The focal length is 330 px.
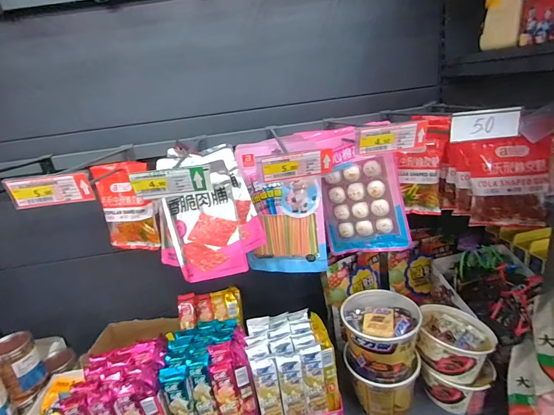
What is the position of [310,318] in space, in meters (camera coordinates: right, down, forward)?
(0.068, 0.228, 0.681)

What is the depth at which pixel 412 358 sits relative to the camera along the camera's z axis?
2.208 feet

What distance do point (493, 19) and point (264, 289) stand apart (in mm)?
779

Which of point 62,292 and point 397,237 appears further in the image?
point 62,292

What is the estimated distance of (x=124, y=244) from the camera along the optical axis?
28.64 inches

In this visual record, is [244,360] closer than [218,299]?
Yes

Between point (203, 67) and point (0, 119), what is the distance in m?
0.47

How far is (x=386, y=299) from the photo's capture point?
0.70 m

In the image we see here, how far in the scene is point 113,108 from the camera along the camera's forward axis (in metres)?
0.80

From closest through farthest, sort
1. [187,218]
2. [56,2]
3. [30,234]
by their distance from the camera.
[187,218]
[56,2]
[30,234]

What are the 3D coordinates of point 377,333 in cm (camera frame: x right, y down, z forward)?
(18.8, 23.7, 62.4)

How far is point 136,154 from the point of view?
735mm

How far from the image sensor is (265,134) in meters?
0.74

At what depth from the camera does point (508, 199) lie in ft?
1.89

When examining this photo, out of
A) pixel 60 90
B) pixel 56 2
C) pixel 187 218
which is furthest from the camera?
pixel 60 90

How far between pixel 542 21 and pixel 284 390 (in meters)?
0.77

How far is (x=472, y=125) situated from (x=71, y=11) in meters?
0.77

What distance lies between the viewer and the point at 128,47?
0.73m

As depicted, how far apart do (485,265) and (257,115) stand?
2.174ft

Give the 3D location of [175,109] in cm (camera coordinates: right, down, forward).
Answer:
(-25.6, -24.7, 84.2)

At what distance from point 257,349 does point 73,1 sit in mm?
768

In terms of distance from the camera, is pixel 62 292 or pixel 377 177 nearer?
pixel 377 177

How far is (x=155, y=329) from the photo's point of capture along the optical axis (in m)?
0.94
